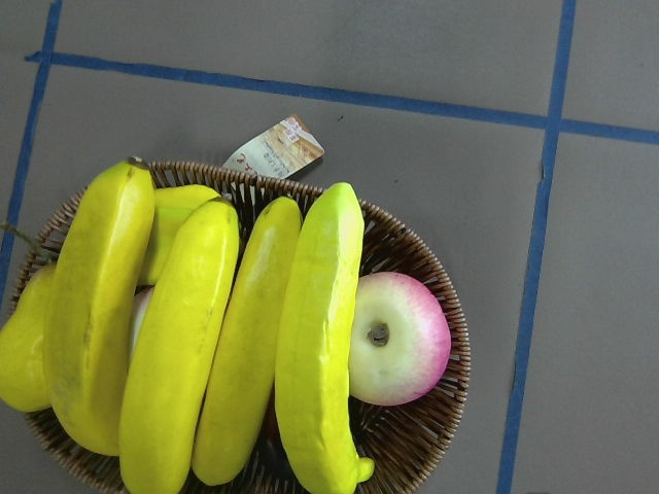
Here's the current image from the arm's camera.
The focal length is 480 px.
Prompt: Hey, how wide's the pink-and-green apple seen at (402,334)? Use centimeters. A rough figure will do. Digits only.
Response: 6

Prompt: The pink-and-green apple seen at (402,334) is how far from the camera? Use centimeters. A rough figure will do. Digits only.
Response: 27

